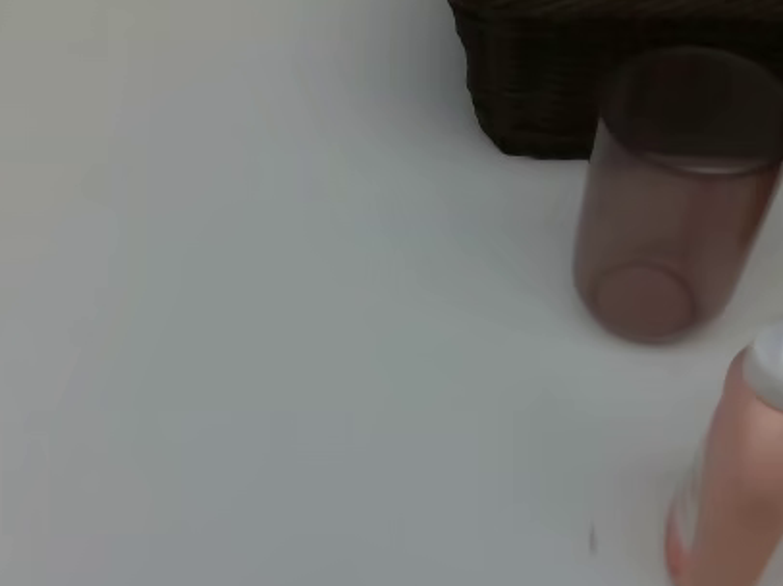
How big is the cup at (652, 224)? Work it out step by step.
Physical span: about 11.2 cm
Opposite edges: (607, 330), (727, 54)
Span in the image = sqrt((727 - 607)^2 + (330 - 54)^2) = 301 px
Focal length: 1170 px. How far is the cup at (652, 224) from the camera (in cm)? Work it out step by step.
Distance = focal length * physical span / span in the image = 1170 * 11.2 / 301 = 43.5 cm
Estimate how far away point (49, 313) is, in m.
0.48
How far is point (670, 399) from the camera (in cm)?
45.5
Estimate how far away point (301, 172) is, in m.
0.53
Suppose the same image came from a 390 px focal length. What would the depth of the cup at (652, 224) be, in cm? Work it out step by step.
Distance = focal length * physical span / span in the image = 390 * 11.2 / 301 = 14.5 cm
